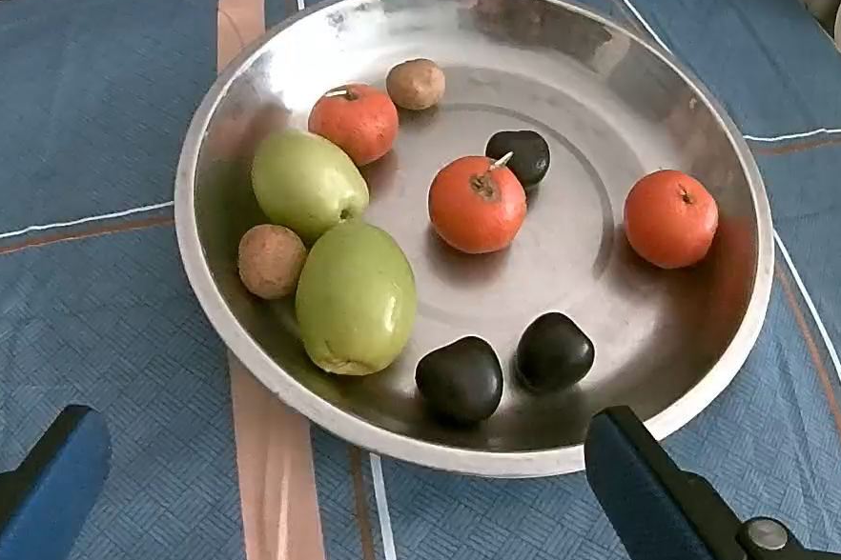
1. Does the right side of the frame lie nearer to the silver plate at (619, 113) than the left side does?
Yes
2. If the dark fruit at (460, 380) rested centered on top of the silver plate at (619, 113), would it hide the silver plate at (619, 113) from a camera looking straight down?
No
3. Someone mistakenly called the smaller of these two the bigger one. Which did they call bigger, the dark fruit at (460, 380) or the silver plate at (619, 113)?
The dark fruit
